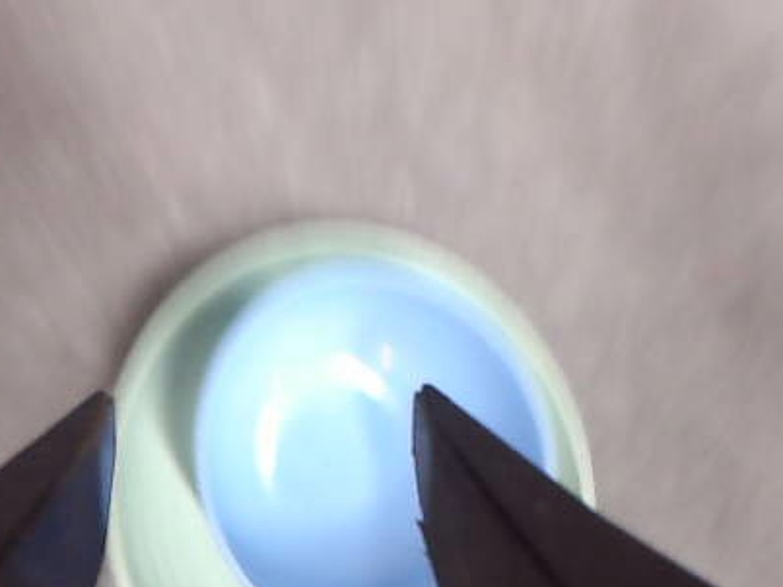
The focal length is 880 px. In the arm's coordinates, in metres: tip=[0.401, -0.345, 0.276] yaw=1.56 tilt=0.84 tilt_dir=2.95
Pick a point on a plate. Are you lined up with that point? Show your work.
Plate: pixel (158, 416)
Where the gripper would land if lowered vertically: (147, 558)
Gap right in the image ≈ 0.001 m
Gap up in the image ≈ 0.053 m
Image right, in the arm's axes = (cos(yaw), sin(yaw)) = (cos(1.56), sin(1.56)) = (0.011, 1.000)
Image up, in the arm's axes = (-sin(yaw), cos(yaw)) = (-1.000, 0.011)
Move = gap right * image right + gap up * image up = 0.001 * (0.011, 1.000) + 0.053 * (-1.000, 0.011) = (-0.053, 0.002) m
Target = tip + move = (0.401, -0.345) + (-0.053, 0.002) = (0.348, -0.343) m
Length of the move = sqrt((-0.053)^2 + 0.002^2) = 0.053 m
Lined up (within 0.02 m)? 0.053 >= 0.02, so no
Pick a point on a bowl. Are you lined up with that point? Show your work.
Bowl: pixel (360, 457)
Where the gripper would land if lowered vertically: (147, 558)
Gap right in the image ≈ 0.089 m
Gap up in the image ≈ 0.041 m
Image right, in the arm's axes = (cos(yaw), sin(yaw)) = (cos(1.56), sin(1.56)) = (0.011, 1.000)
Image up, in the arm's axes = (-sin(yaw), cos(yaw)) = (-1.000, 0.011)
Move = gap right * image right + gap up * image up = 0.089 * (0.011, 1.000) + 0.041 * (-1.000, 0.011) = (-0.040, 0.089) m
Target = tip + move = (0.401, -0.345) + (-0.040, 0.089) = (0.361, -0.256) m
Length of the move = sqrt((-0.040)^2 + 0.089^2) = 0.098 m
Lined up (within 0.02 m)? 0.098 >= 0.02, so no
